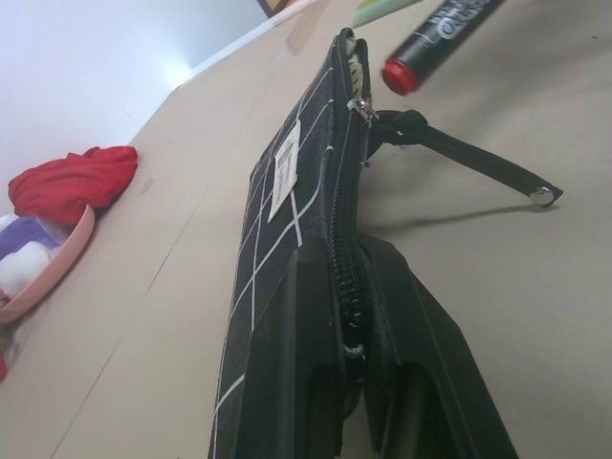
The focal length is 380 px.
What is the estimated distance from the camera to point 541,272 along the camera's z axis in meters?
0.122

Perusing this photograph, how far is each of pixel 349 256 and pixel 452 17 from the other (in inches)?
4.88

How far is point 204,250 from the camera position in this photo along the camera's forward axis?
0.275 m

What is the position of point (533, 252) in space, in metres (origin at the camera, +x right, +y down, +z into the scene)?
(0.077, 0.008, 0.128)

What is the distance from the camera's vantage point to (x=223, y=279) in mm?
236

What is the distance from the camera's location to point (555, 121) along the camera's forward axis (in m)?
0.159

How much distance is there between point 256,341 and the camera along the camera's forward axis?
0.066 metres

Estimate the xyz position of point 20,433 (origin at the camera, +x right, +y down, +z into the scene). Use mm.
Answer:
(-194, 140, 255)

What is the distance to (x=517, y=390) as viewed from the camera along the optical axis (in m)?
0.105

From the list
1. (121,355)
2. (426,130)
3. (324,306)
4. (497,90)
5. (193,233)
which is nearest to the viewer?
(324,306)

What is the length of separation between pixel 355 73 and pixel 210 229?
0.178 metres

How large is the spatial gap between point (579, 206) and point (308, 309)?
0.379ft

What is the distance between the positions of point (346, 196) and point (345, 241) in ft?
0.062

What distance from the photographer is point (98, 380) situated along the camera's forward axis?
0.243 metres

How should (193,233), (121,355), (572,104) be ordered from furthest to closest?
(193,233) → (121,355) → (572,104)

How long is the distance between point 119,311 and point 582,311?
29.3 centimetres

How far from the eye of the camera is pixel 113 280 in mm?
340

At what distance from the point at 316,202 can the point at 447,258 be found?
0.217 feet

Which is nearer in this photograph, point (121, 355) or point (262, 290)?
point (262, 290)

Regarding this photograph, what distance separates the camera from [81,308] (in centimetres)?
34.2

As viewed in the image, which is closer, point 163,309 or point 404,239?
point 404,239

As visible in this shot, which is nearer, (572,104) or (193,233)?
(572,104)

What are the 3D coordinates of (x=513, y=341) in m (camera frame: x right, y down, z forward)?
(0.063, 0.034, 0.114)
